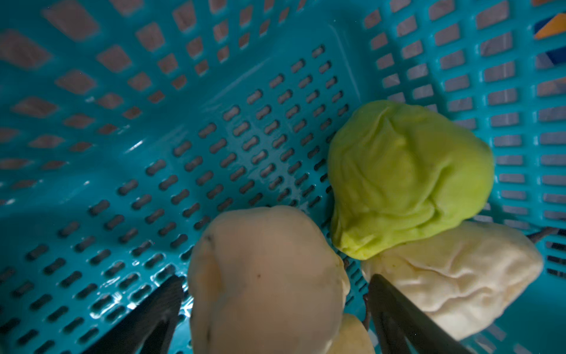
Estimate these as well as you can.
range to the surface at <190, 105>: 9.3 cm
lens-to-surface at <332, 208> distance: 13.4 cm
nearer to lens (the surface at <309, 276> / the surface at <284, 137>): the surface at <309, 276>
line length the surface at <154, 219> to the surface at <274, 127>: 7.7 cm
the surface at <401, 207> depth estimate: 7.7 cm
